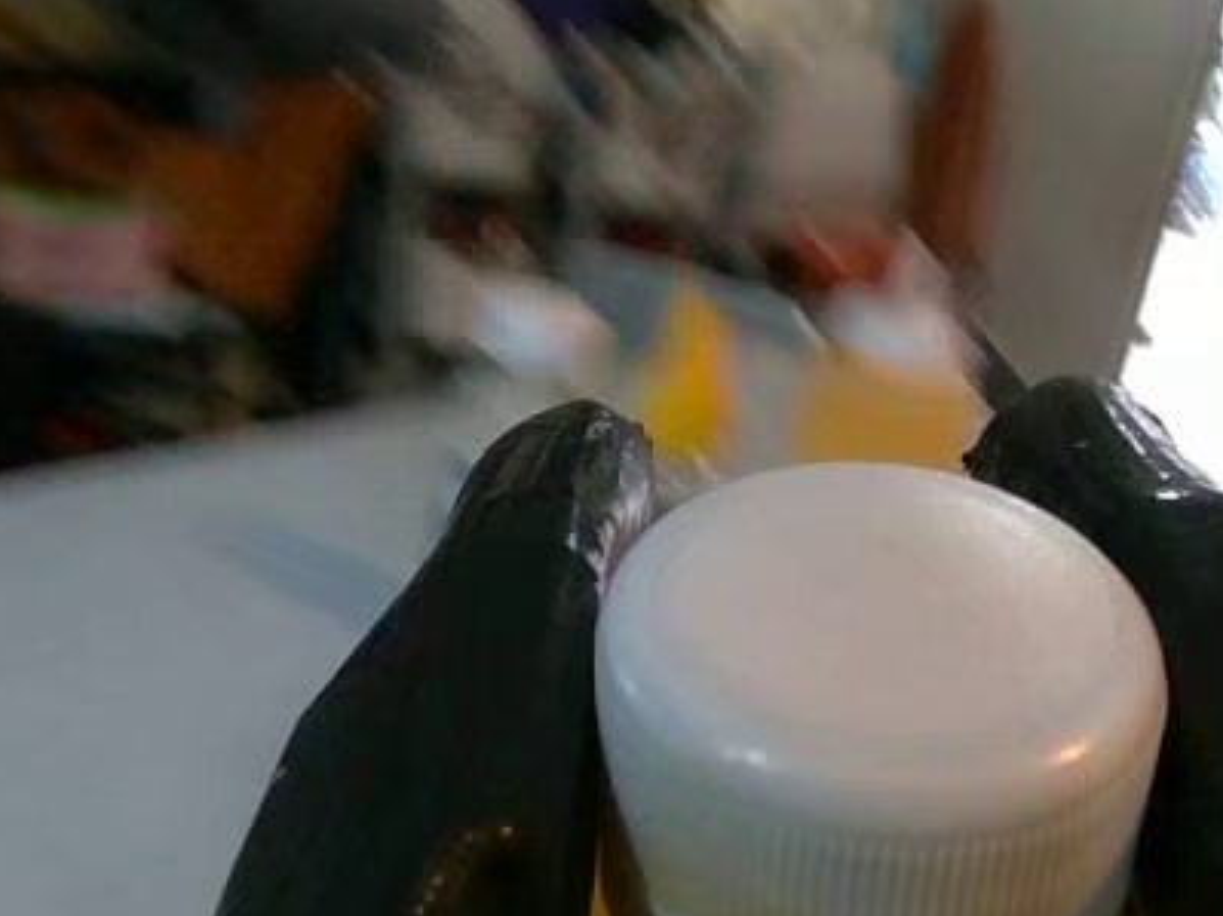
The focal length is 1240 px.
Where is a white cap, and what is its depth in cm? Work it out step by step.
Position in the image: (884, 690)
Edges: (611, 770), (1150, 770)
Span in the image = 1150 - 611 = 539 px
Real span ≈ 2.6 cm
Distance = focal length * real span / span in the image = 1240 * 2.6 / 539 = 6.0 cm
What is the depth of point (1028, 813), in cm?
5.6
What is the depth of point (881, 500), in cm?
7.2
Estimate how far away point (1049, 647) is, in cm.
6.2
